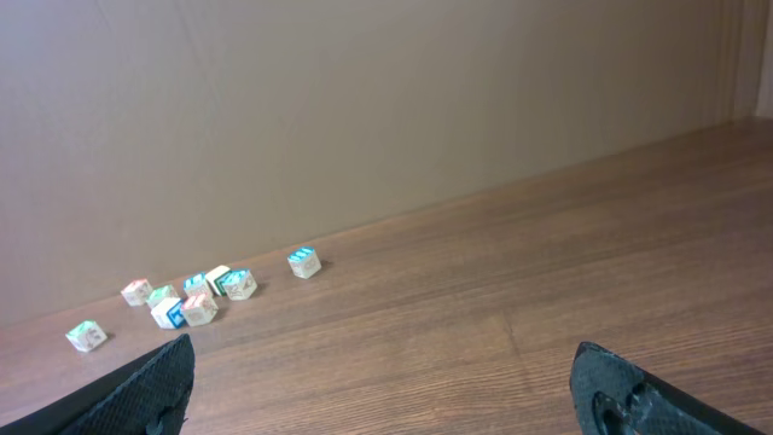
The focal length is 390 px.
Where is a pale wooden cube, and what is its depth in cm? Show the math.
Position in the image: (199, 307)
Edge pixels: (193, 297), (206, 323)
Size in the image = √((206 − 193)² + (323 − 297)²) = 29 px
Real size ≈ 3.8 cm
Depth = focal length × real size ÷ size in the image = 390 × 3.8 ÷ 29 = 51.1 cm
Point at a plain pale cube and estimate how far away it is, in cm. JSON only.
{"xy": [87, 336], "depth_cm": 53.3}
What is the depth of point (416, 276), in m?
0.462
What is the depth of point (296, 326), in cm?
43.9
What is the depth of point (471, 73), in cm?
54.2
